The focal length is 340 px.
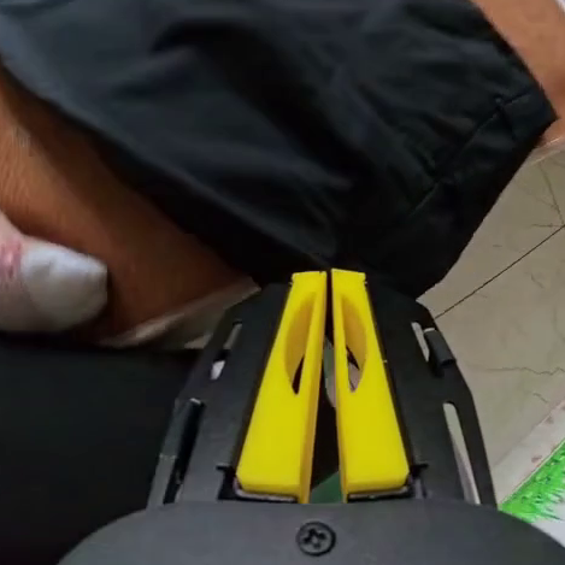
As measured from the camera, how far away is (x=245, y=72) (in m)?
0.348

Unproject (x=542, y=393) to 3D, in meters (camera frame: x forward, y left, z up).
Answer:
(1.301, -1.291, -0.570)

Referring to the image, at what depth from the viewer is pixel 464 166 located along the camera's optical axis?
411mm

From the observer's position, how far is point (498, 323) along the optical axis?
1.262 m

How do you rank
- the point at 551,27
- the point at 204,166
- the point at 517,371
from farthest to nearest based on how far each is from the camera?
1. the point at 517,371
2. the point at 551,27
3. the point at 204,166

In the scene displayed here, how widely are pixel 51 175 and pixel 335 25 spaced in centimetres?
40.8

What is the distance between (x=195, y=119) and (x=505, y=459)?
180.7 centimetres

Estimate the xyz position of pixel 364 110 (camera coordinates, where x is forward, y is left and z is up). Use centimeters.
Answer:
(37.3, -9.5, 21.3)

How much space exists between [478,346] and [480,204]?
1056 millimetres

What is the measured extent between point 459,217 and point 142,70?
0.454 m

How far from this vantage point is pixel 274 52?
344mm

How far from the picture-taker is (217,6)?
338 mm

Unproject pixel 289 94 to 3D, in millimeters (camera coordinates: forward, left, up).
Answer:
(352, -2, 214)

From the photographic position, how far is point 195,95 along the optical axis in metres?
0.347

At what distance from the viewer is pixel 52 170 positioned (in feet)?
1.053

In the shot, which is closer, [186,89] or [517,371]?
[186,89]

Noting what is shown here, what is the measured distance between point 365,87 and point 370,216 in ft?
0.572

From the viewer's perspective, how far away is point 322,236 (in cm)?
36.5

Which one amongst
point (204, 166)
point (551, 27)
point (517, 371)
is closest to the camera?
point (204, 166)

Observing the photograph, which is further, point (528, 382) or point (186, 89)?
point (528, 382)

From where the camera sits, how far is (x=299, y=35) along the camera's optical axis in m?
0.358

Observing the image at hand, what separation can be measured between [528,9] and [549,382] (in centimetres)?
164.7
